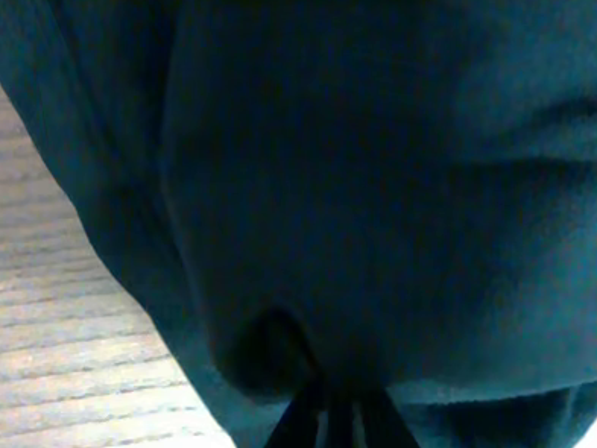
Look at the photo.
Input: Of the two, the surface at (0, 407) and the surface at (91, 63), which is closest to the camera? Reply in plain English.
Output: The nearer one is the surface at (91, 63).
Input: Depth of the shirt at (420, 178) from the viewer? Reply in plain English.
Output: About 10 cm.
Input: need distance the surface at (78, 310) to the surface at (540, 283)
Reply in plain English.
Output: Roughly 10 cm in a straight line.
